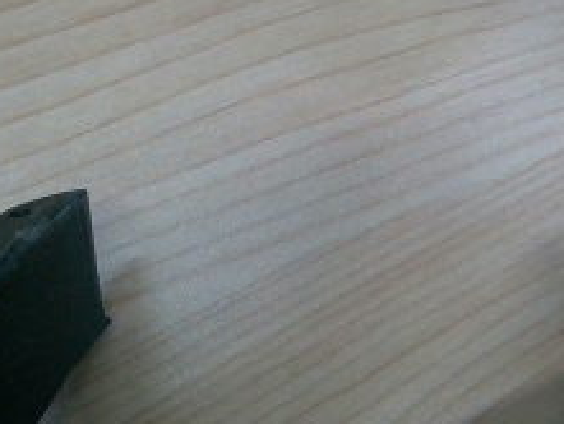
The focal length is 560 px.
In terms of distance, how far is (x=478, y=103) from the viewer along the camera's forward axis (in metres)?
0.115

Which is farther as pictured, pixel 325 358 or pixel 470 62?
pixel 470 62

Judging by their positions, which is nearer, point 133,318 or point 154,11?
point 133,318

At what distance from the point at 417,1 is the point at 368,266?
0.216 ft

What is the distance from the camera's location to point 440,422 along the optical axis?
0.092 metres

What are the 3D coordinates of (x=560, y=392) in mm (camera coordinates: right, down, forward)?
(48, 31, 93)

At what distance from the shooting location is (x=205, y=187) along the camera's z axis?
11.0 cm

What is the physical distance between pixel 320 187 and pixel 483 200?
3.2cm

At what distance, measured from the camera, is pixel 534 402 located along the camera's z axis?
0.304ft

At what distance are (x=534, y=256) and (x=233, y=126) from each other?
2.55 inches

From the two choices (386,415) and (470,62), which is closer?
(386,415)

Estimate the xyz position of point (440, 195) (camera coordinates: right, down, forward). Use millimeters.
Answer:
(31, -3, 108)

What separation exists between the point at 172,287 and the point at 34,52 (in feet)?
0.211

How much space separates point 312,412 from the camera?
9.3 cm

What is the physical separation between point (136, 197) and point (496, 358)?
2.88 inches

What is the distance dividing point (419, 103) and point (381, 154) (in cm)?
1.5

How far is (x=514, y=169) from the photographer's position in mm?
109

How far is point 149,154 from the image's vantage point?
114mm

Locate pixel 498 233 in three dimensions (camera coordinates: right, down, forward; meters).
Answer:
(0.042, 0.004, 0.104)

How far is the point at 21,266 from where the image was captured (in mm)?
70

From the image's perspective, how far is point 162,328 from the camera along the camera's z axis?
0.328 feet
